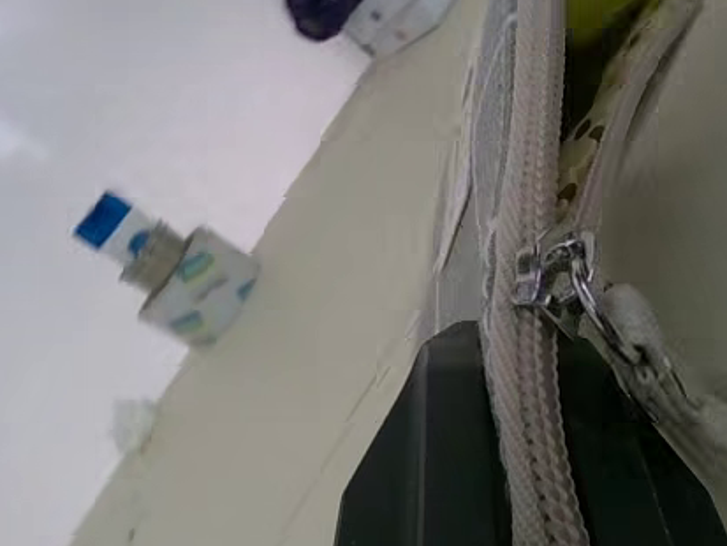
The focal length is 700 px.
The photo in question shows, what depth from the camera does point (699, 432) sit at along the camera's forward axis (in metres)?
0.072

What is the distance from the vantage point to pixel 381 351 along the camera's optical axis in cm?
30.8

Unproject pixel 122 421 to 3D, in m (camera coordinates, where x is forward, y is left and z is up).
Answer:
(0.584, 0.195, -0.122)

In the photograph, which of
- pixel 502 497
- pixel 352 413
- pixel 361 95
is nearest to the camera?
pixel 502 497

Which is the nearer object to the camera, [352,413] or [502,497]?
[502,497]

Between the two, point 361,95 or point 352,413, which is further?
point 361,95

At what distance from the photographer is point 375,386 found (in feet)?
0.960

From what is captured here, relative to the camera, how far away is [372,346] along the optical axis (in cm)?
32.1

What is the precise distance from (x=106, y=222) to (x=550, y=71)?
519 mm

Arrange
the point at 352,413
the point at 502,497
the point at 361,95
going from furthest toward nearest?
the point at 361,95
the point at 352,413
the point at 502,497

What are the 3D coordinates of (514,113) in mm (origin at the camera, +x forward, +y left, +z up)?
(83, -18, 19)

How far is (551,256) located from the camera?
71mm

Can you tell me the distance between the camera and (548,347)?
6.8 cm

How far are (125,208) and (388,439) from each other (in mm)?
527

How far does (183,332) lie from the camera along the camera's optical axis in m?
0.574

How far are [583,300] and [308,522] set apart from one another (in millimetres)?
230

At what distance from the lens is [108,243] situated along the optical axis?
554 millimetres

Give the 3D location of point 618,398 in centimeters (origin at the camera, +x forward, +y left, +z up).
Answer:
(6.6, -2.5, -1.2)

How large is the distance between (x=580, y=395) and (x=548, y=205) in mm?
21

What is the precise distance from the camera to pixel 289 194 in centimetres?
66.0
